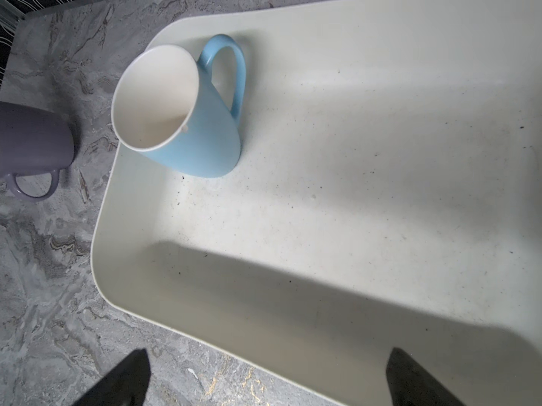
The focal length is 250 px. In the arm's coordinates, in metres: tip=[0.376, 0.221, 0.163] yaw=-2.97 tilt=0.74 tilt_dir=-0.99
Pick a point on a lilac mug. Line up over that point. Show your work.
Lilac mug: at (31, 136)
Where the gripper would land: (321, 310)
Offset right in the picture ≈ -0.351 m
Offset up in the picture ≈ 0.196 m
Picture right, in the arm's axes = (cos(yaw), sin(yaw)) = (cos(-2.97), sin(-2.97)) = (-0.985, -0.171)
Picture up, in the arm's axes = (-sin(yaw), cos(yaw)) = (0.171, -0.985)
Move = offset right · picture right + offset up · picture up = -0.351 · (-0.985, -0.171) + 0.196 · (0.171, -0.985) = (0.379, -0.133) m
New position = tip + move = (0.376, 0.221) + (0.379, -0.133) = (0.755, 0.088) m
Length of the move = √(0.379² + (-0.133)²) = 0.402 m
Lined up to begin with (within 0.02 m)? 0.402 ≥ 0.02, so no
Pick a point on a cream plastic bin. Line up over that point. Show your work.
Cream plastic bin: at (309, 203)
Where the gripper would land: (321, 310)
Offset right in the picture ≈ -0.006 m
Offset up in the picture ≈ 0.093 m
Picture right, in the arm's axes = (cos(yaw), sin(yaw)) = (cos(-2.97), sin(-2.97)) = (-0.985, -0.171)
Picture up, in the arm's axes = (-sin(yaw), cos(yaw)) = (0.171, -0.985)
Move = offset right · picture right + offset up · picture up = -0.006 · (-0.985, -0.171) + 0.093 · (0.171, -0.985) = (0.022, -0.091) m
New position = tip + move = (0.376, 0.221) + (0.022, -0.091) = (0.398, 0.130) m
Length of the move = √(0.022² + (-0.091)²) = 0.094 m
Lined up to begin with (within 0.02 m)? 0.094 ≥ 0.02, so no
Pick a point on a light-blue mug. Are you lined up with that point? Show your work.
Light-blue mug: at (208, 133)
Where the gripper would land: (321, 310)
Offset right in the picture ≈ -0.074 m
Offset up in the picture ≈ 0.137 m
Picture right, in the arm's axes = (cos(yaw), sin(yaw)) = (cos(-2.97), sin(-2.97)) = (-0.985, -0.171)
Picture up, in the arm's axes = (-sin(yaw), cos(yaw)) = (0.171, -0.985)
Move = offset right · picture right + offset up · picture up = -0.074 · (-0.985, -0.171) + 0.137 · (0.171, -0.985) = (0.096, -0.122) m
New position = tip + move = (0.376, 0.221) + (0.096, -0.122) = (0.472, 0.099) m
Length of the move = √(0.096² + (-0.122)²) = 0.155 m
Lined up (within 0.02 m)? 0.155 ≥ 0.02, so no
